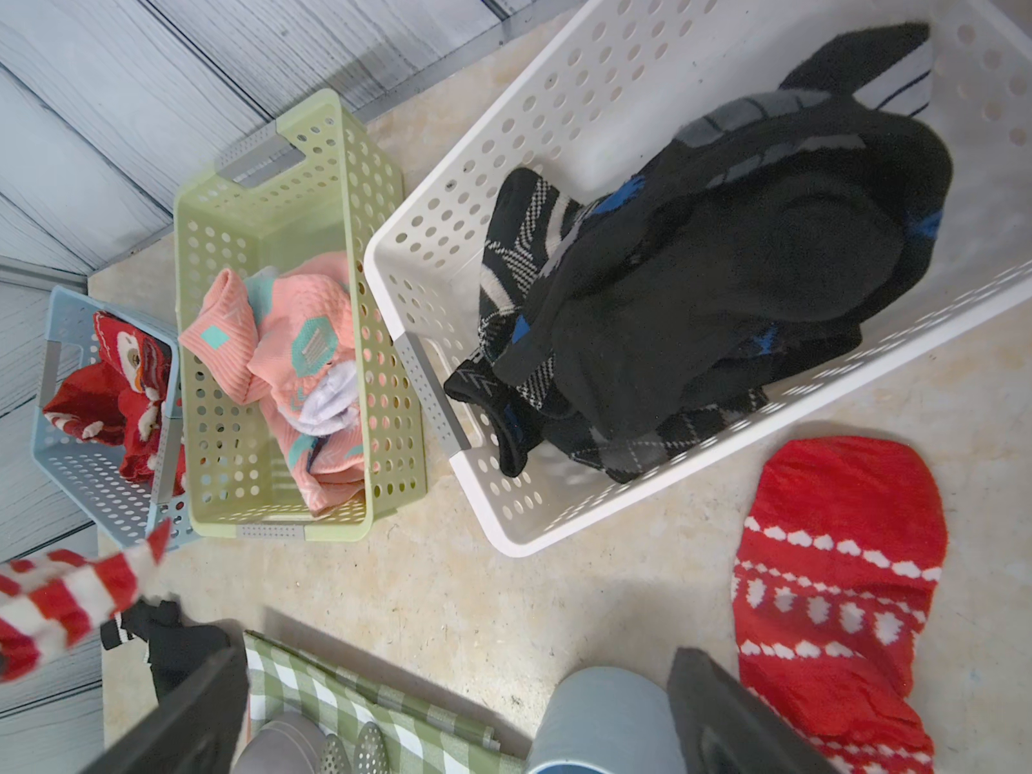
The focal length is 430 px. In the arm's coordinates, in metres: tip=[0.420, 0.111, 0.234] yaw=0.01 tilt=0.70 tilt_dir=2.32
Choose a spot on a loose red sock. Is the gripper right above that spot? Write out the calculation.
Loose red sock: pixel (836, 589)
Where the gripper would land: (627, 506)
Error right in the image ≈ 0.106 m
Error up in the image ≈ -0.031 m
Image right, in the arm's axes = (cos(yaw), sin(yaw)) = (cos(0.01), sin(0.01)) = (1.000, 0.010)
Image up, in the arm's axes = (-sin(yaw), cos(yaw)) = (-0.010, 1.000)
Move = error right × image right + error up × image up = 0.106 × (1.000, 0.010) + (-0.031) × (-0.010, 1.000) = (0.106, -0.030) m
Target = tip + move = (0.420, 0.111) + (0.106, -0.030) = (0.526, 0.081) m
Length of the move = √(0.106² + (-0.030)²) = 0.110 m
Lined up (within 0.02 m)? 0.110 ≥ 0.02, so no
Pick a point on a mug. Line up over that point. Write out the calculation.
Mug: pixel (595, 716)
Where the gripper would land: (627, 506)
Error right in the image ≈ -0.011 m
Error up in the image ≈ -0.107 m
Image right, in the arm's axes = (cos(yaw), sin(yaw)) = (cos(0.01), sin(0.01)) = (1.000, 0.010)
Image up, in the arm's axes = (-sin(yaw), cos(yaw)) = (-0.010, 1.000)
Move = error right × image right + error up × image up = -0.011 × (1.000, 0.010) + (-0.107) × (-0.010, 1.000) = (-0.010, -0.107) m
Target = tip + move = (0.420, 0.111) + (-0.010, -0.107) = (0.410, 0.004) m
Length of the move = √((-0.010)² + (-0.107)²) = 0.107 m
Lined up before moving (within 0.02 m)? 0.107 ≥ 0.02, so no
